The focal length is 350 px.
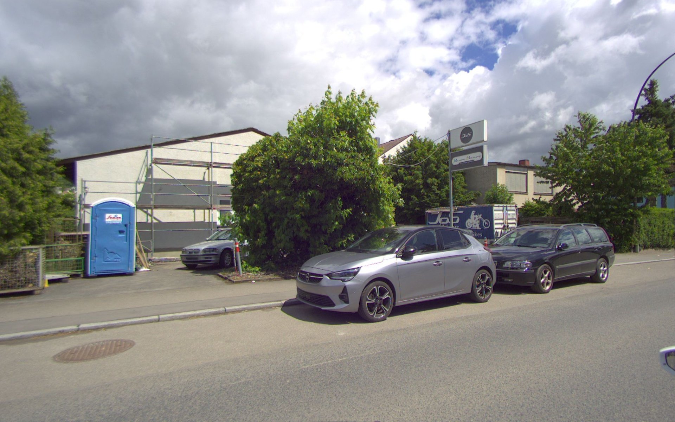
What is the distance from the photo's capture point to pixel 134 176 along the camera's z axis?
15.8 m

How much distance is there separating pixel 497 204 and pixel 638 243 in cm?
730

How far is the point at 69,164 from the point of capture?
15.6 metres

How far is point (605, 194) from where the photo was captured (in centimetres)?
1767

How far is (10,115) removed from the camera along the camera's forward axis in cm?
897

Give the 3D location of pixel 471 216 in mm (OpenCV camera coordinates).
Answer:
(8734, 161, 22927)

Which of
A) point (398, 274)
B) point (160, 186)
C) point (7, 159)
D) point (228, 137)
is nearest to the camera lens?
point (398, 274)

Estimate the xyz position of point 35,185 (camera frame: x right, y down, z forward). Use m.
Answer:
(-7.89, -0.69, 8.96)

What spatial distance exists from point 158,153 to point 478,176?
23.5 metres

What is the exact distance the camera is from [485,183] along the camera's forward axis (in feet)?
92.1

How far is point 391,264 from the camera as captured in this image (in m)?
5.50

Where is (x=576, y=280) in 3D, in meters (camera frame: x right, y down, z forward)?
(6.01, 1.64, 8.81)

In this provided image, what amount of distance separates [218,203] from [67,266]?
650cm

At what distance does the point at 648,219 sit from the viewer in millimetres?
19041

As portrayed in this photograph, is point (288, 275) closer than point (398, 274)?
No

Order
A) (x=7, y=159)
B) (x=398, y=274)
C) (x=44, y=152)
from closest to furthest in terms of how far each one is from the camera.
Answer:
(x=398, y=274)
(x=7, y=159)
(x=44, y=152)

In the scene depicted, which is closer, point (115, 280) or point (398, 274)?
point (398, 274)

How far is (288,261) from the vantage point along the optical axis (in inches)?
389

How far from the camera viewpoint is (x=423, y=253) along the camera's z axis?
5928 millimetres

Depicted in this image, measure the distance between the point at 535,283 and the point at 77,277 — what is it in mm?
11895

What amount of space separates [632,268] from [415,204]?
18.3 metres

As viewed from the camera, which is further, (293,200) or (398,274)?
(293,200)

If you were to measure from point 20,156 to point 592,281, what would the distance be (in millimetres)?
14694
